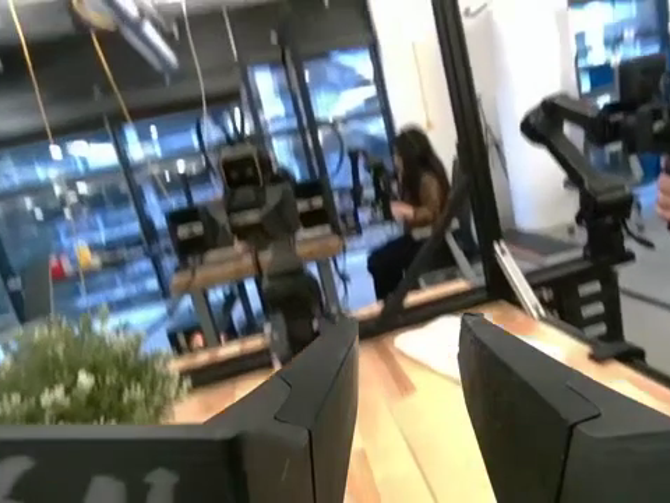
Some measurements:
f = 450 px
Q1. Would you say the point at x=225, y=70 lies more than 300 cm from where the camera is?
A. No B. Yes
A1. B.

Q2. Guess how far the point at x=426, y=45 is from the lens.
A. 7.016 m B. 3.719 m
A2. B.

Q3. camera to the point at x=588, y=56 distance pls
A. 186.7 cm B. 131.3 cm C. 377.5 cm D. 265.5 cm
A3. C.

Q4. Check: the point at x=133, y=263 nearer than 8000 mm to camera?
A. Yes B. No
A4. A.

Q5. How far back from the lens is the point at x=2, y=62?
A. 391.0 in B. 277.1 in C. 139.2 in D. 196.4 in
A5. C.

